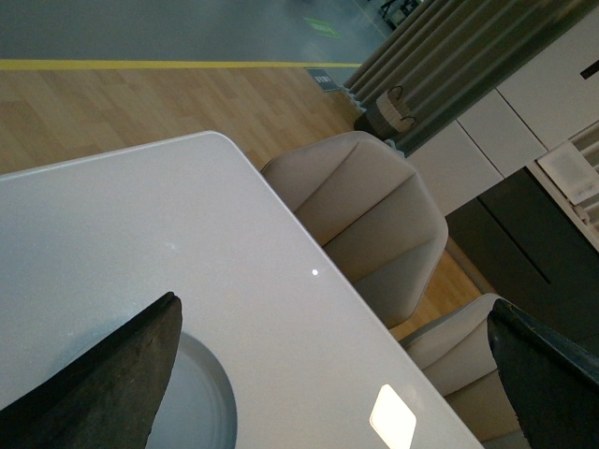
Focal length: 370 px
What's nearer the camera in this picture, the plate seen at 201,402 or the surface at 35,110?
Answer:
The plate seen at 201,402
